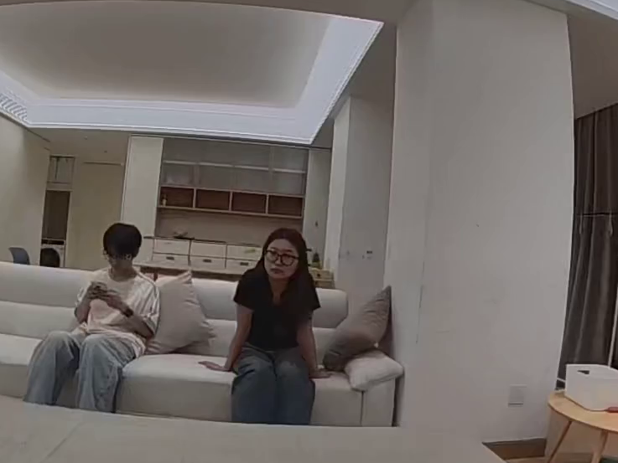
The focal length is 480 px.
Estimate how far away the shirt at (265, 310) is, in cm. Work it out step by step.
True size ~ 33.6 cm
Edges: (240, 306), (310, 318)
Apparent size = sqrt((310 - 240)**2 + (318 - 306)**2) = 71 px
Distance = focal length * true size / apparent size = 480 * 33.6 / 71 = 227.2 cm
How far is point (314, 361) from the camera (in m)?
2.26
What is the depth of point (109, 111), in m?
5.57
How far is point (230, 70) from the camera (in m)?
4.43
